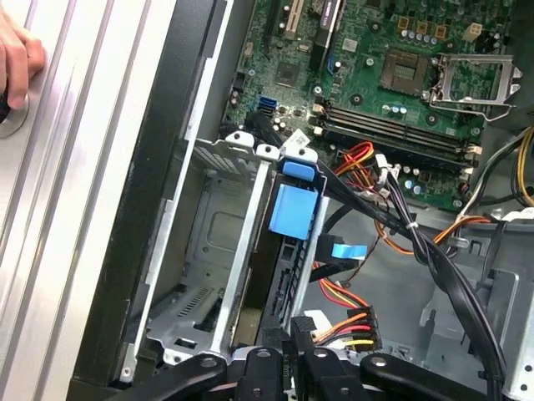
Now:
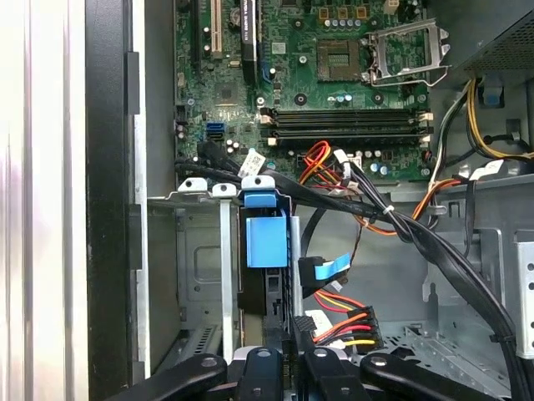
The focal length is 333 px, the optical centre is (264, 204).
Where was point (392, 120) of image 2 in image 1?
[440, 144]
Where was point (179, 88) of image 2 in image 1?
[245, 57]
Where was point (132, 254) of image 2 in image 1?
[168, 185]
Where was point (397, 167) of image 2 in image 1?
[431, 191]
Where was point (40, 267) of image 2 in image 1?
[69, 187]
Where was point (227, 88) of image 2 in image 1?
[289, 70]
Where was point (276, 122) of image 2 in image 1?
[327, 114]
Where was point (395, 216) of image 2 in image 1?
[417, 234]
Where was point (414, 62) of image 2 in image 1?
[478, 94]
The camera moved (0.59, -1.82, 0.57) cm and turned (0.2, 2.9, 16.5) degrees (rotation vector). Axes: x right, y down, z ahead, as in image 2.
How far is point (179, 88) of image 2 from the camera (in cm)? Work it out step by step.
Same point in image 1: (245, 57)
Lens distortion: small
Without the rotation = (245, 57) rotated by (-0.2, -2.9, -16.5) degrees = (187, 71)
Parallax in y = 71 - 88 = -17 px
Pixels from centre = 71 - 204 = -133 px
Depth = (focal length * move down - pixels from centre * move ahead) / parallax = (333 * (-1.82) - (-133) * 0.57) / (-17) = (-606.06 - (-75.81)) / (-17) = -530.25 / (-17) = 31.2 cm
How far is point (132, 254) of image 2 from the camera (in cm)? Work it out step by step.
Same point in image 1: (168, 185)
Lens distortion: small
Without the rotation = (168, 185) rotated by (-0.2, -2.9, -16.5) degrees = (148, 217)
Parallax in y = 217 - 254 = -37 px
Pixels from centre = 217 - 204 = 13 px
Depth = (focal length * move down - pixels from centre * move ahead) / parallax = (333 * (-1.82) - 13 * 0.57) / (-37) = (-606.06 - 7.41) / (-37) = -613.47 / (-37) = 16.6 cm
